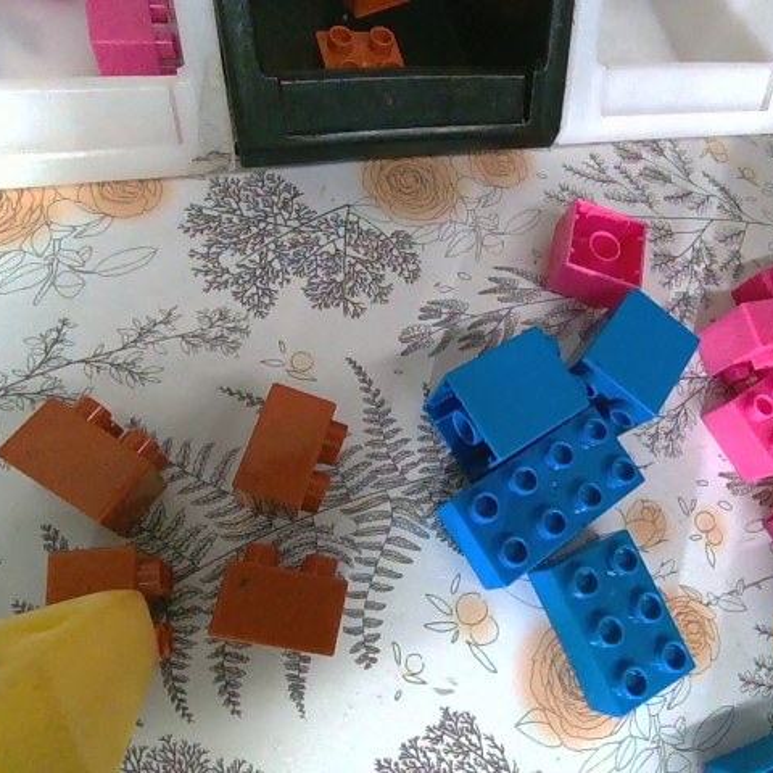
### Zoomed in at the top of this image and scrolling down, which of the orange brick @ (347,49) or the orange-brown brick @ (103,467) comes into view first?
the orange brick

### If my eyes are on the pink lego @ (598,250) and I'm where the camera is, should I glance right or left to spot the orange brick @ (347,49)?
left

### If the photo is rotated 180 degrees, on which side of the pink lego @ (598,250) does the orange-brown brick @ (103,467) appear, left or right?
right

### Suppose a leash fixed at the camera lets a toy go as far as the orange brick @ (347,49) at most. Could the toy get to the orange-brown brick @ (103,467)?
yes

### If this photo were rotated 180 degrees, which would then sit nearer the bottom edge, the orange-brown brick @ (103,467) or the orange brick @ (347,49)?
the orange brick

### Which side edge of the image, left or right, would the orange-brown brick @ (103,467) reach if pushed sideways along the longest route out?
right

